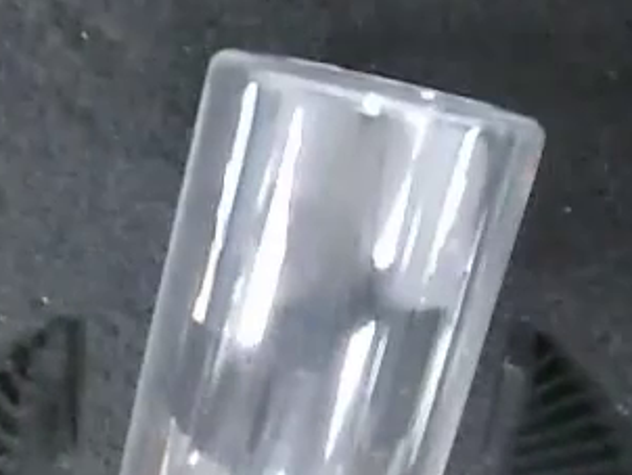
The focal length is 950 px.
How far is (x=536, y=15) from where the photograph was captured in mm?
136

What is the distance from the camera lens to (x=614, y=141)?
13.7 centimetres

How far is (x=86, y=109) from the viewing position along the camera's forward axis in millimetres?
150

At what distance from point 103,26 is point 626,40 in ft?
0.250

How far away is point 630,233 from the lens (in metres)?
0.139

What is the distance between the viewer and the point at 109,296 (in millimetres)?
155

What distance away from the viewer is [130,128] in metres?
0.149

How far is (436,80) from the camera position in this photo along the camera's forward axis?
0.140 meters

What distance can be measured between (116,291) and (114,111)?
0.030 metres

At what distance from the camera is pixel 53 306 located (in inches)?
6.21

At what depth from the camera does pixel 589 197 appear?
139 mm

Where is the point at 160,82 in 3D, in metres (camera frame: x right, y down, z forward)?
(-0.024, -0.024, 0.147)

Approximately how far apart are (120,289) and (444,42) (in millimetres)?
64

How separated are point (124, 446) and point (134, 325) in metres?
0.022

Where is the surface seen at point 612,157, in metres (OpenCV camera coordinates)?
(0.040, -0.011, 0.137)

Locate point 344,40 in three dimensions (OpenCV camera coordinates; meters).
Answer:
(0.004, -0.029, 0.141)
